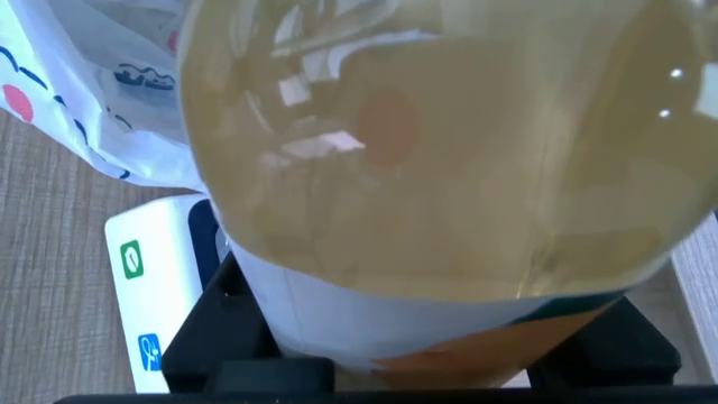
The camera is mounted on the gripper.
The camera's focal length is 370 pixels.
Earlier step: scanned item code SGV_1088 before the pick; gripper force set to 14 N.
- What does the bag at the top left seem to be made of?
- Thin plastic
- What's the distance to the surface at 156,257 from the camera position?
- roughly 0.176 m
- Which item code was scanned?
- The scanned item code was SGV_1088.
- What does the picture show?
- A black gripper is around a container with a shiny tan top, with a white package and a patterned plastic bag beside it on a wood-grain surface.
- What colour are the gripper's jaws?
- Black
